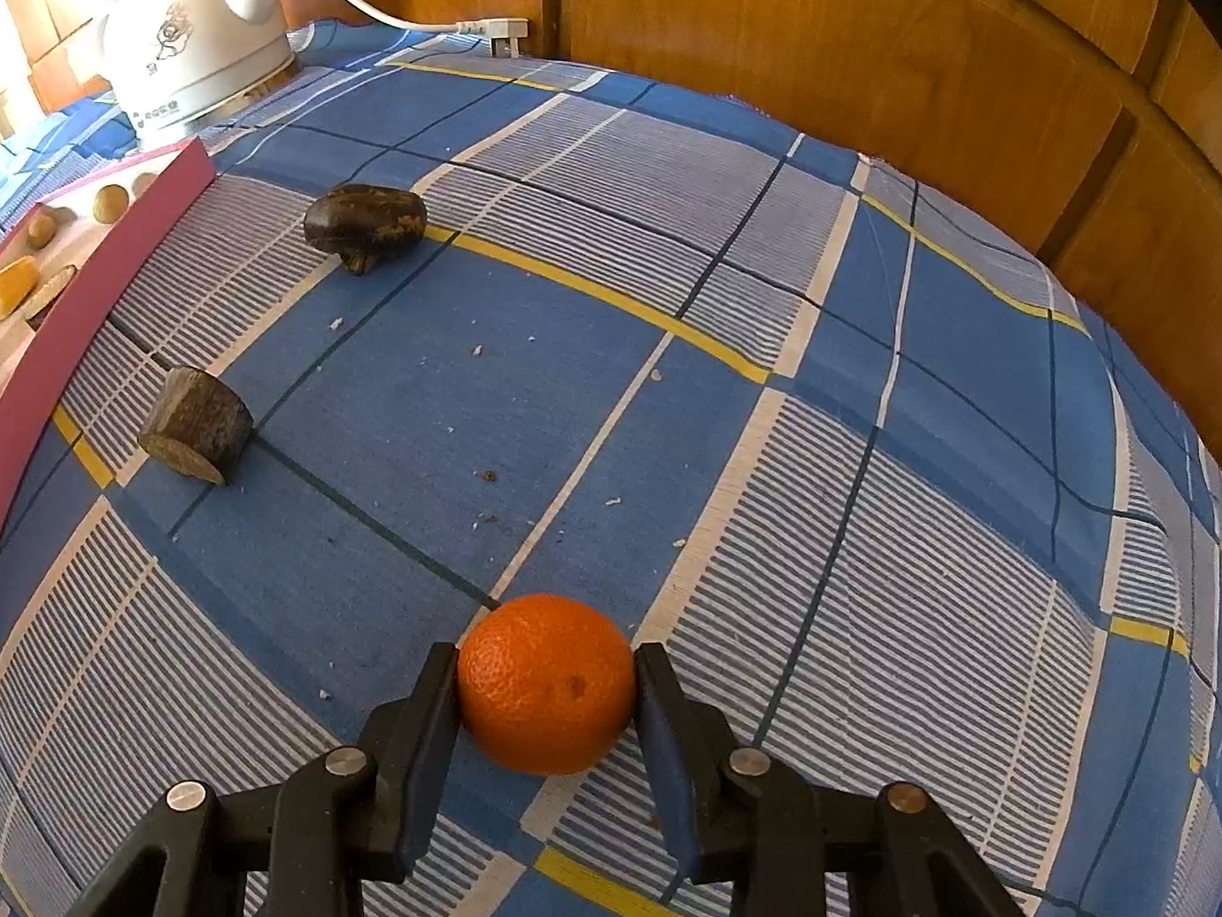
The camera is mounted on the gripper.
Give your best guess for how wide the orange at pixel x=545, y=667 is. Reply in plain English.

Probably around 3.6 cm.

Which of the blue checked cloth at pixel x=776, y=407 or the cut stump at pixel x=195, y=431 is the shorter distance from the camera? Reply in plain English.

The cut stump is in front.

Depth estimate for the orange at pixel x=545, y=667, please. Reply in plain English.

Depth: 10.1 cm.

